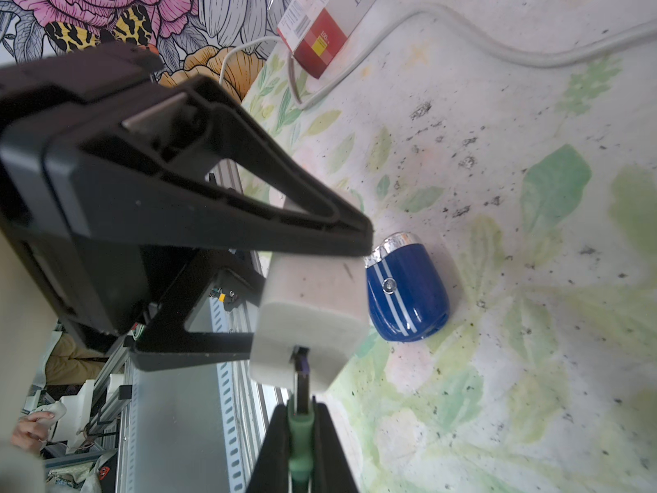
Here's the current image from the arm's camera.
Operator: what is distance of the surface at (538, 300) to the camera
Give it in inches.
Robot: The depth is 6.7 inches.
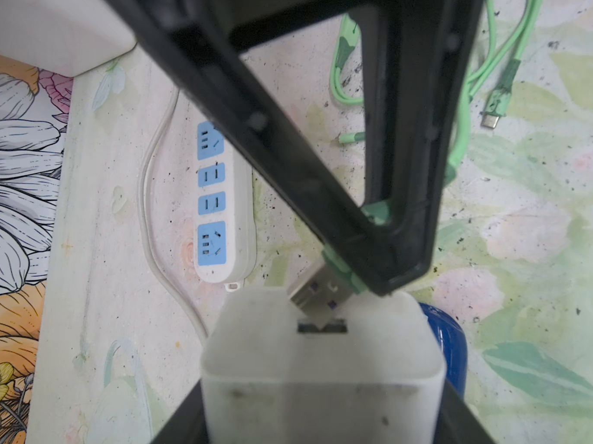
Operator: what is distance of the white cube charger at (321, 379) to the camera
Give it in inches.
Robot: The depth is 2.6 inches.
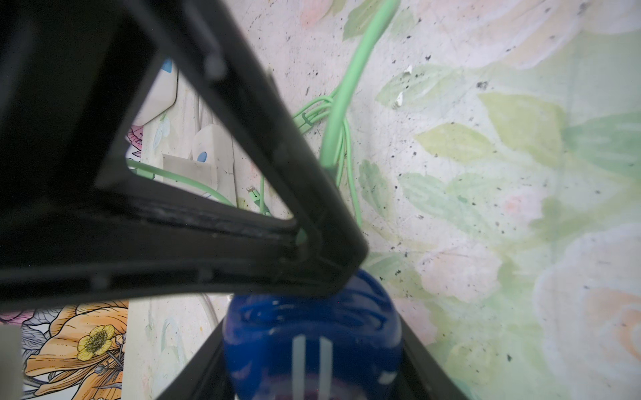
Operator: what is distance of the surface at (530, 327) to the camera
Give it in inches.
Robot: The depth is 4.7 inches.
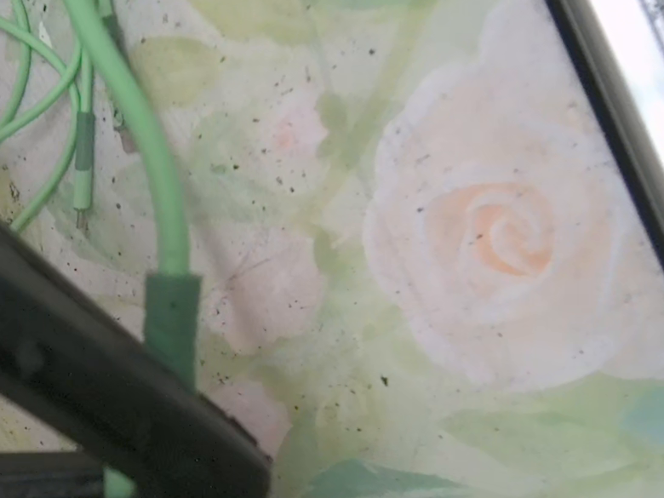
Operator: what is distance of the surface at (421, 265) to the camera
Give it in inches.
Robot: The depth is 7.3 inches.
